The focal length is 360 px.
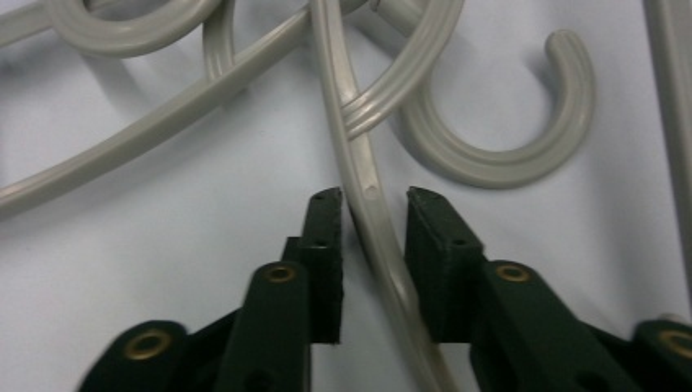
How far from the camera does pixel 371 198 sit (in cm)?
8.8

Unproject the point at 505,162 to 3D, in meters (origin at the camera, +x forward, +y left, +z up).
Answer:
(0.113, -0.051, 0.011)

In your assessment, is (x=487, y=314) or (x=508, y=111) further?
(x=508, y=111)

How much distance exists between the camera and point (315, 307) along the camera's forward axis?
0.239 ft

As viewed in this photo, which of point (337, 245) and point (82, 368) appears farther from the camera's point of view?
point (82, 368)

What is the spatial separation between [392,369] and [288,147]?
7.7cm

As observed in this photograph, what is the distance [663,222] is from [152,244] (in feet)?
0.527

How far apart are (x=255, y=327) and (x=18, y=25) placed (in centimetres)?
14.2

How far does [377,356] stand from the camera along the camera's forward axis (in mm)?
103

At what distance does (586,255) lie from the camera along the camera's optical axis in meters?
0.107

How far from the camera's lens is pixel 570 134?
0.374 feet

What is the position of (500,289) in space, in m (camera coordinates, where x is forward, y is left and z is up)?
(0.062, -0.027, -0.016)

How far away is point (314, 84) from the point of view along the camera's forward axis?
126mm

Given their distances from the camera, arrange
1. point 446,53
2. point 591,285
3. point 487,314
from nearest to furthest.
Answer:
1. point 487,314
2. point 591,285
3. point 446,53

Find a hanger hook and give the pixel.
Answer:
[523,155]

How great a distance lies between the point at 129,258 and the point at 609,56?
0.580ft

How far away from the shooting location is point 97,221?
0.386ft

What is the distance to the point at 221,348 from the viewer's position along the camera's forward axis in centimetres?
6.3
